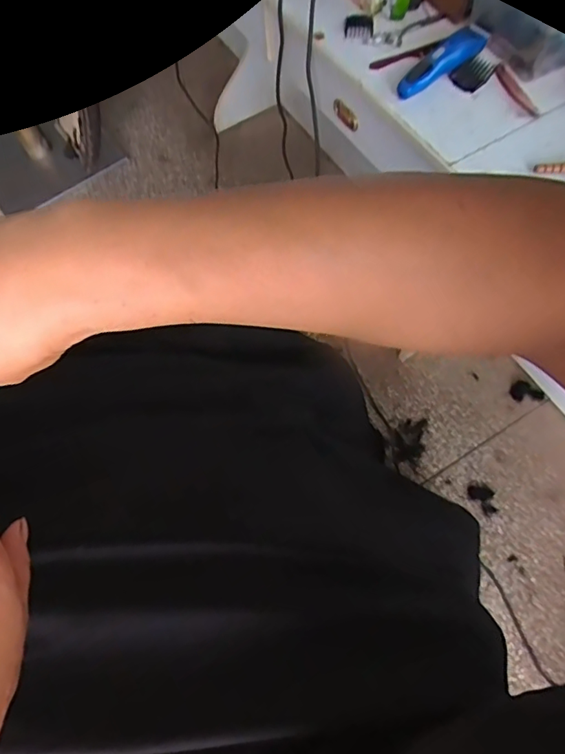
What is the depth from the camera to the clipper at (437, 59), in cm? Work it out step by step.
Opposite edges: (397, 92), (485, 34)
Physical size parallel to the image plane ≈ 16.4 cm
Size in pixels = sqrt((485 - 397)^2 + (92 - 34)^2) = 105 px
Focal length ≈ 500 px
Distance = focal length * physical size / size in pixels = 500 * 16.4 / 105 = 78.1 cm
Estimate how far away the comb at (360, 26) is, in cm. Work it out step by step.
Opposite edges: (343, 27), (373, 27)
Physical size parallel to the image plane ≈ 5.1 cm
Size in pixels = 373 - 343 = 30 px
Distance = focal length * physical size / size in pixels = 500 * 5.1 / 30 = 85.0 cm
